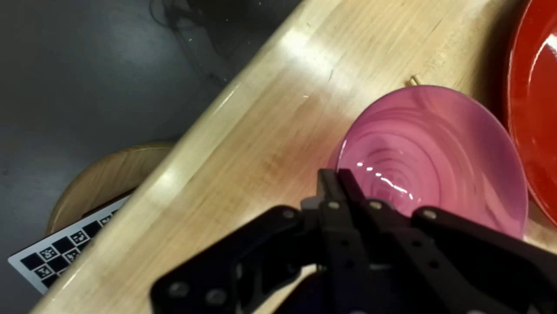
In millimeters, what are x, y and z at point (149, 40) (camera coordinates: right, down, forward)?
(-455, -411, 1128)

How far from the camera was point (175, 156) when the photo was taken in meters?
0.211

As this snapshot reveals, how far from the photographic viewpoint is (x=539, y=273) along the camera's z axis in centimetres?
9.1

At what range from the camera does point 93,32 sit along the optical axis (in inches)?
42.81

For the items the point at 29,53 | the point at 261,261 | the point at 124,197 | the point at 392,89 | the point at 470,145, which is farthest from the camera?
the point at 29,53

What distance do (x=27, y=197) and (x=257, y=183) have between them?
118.6cm

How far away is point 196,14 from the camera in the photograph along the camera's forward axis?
1152mm

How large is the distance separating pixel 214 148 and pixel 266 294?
125mm

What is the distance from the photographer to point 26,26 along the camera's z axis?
1.043m

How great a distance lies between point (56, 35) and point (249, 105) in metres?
1.168

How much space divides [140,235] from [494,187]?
21.9 cm

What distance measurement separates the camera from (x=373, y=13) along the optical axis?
242 millimetres

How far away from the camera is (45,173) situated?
1076mm

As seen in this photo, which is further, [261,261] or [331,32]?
[331,32]

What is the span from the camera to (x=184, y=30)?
45.27 inches

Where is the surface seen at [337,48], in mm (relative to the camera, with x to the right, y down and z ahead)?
(43, -81, 237)

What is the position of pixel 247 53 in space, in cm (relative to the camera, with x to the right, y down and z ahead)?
(-11.9, -39.2, 120.4)

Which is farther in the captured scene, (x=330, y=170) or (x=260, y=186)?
(x=260, y=186)

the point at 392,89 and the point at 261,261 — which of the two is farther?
the point at 392,89

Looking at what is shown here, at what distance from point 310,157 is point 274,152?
27mm

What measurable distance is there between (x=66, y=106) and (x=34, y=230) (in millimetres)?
433

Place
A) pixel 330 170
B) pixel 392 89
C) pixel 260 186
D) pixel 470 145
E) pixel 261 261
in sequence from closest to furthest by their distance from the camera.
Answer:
pixel 261 261 < pixel 330 170 < pixel 470 145 < pixel 260 186 < pixel 392 89

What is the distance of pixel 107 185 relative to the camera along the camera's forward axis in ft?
1.763
